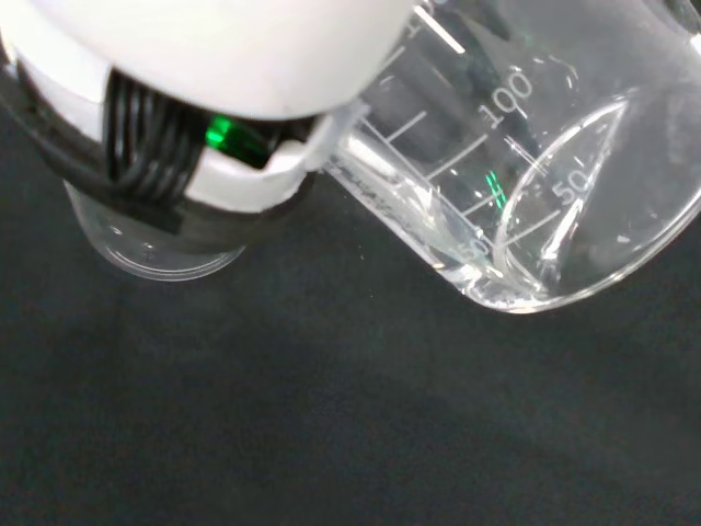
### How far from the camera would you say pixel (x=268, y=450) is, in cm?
22

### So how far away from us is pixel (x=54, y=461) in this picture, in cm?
21

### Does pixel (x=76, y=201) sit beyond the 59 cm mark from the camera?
no

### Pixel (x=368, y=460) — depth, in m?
0.22

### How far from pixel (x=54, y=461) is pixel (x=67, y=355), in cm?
3

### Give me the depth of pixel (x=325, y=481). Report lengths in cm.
22

